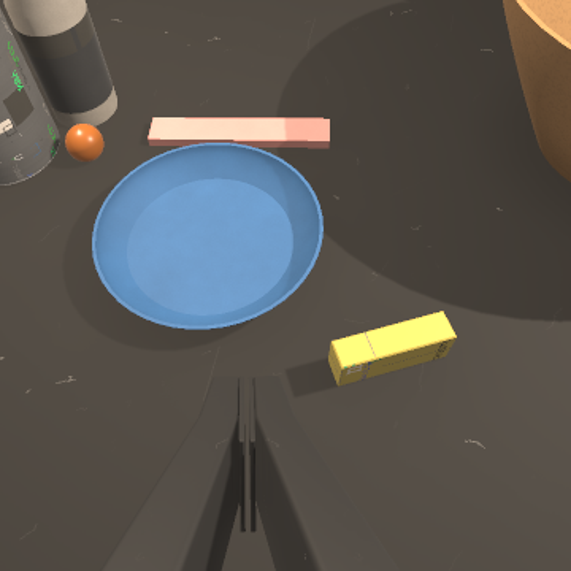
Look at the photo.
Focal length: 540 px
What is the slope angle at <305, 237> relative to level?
43°.

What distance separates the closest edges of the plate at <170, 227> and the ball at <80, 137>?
4.1 cm.

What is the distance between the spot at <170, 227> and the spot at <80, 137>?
9.4 cm.

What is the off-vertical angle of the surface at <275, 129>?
90°.

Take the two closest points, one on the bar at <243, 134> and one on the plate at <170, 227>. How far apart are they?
2.0 cm.

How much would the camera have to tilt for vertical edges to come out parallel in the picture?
59°.

